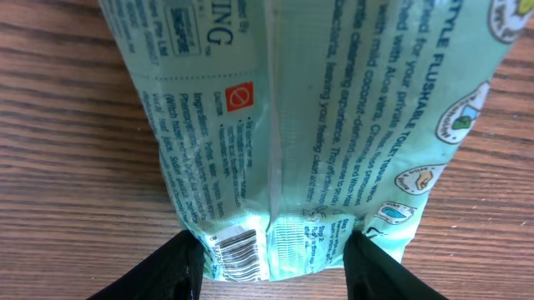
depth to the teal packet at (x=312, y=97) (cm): 6
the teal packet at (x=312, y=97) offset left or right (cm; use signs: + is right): 1
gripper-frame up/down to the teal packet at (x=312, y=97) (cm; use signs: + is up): 6
